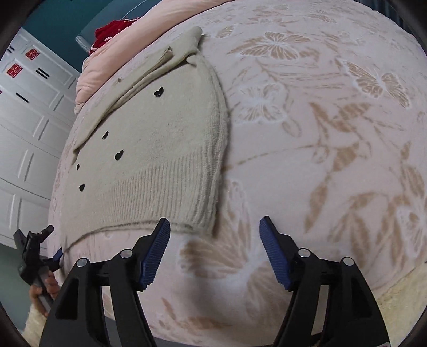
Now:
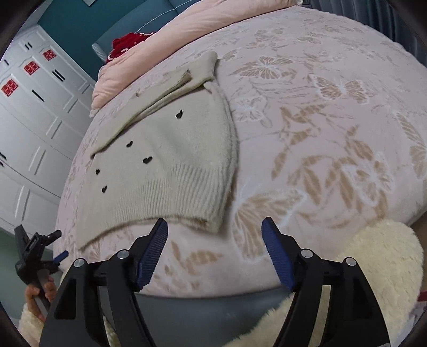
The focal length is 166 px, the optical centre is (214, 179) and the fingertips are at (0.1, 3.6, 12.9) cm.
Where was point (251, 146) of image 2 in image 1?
[271, 169]
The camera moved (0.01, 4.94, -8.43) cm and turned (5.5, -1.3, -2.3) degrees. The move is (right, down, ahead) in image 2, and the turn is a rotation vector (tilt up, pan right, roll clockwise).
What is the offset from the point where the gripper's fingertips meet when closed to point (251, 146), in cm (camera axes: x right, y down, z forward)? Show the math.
In image 1: (271, 169)
Lens distortion: small
Without the rotation = (271, 169) rotated by (-5.5, 1.3, 2.3) degrees = (275, 187)
Parallax in y = 187 − 146 = 41 px
Pixels from centre = 187 − 179 = 8 px
Depth = (focal length × move down − pixels from centre × move ahead) ÷ parallax = (166 × 4.94 − 8 × (-8.43)) ÷ 41 = (820.04 − (-67.44)) ÷ 41 = 887.48 ÷ 41 = 21.6 cm
Right of the camera ≈ 5.0 cm
Down from the camera ≈ -4.4 cm
Offset = (right, down, depth) − fingertips = (5.0, -4.4, 21.6) − (0.1, 3.6, 12.9) = (4.9, -8.0, 8.7) cm
Would the fingertips close on that exact spot? no
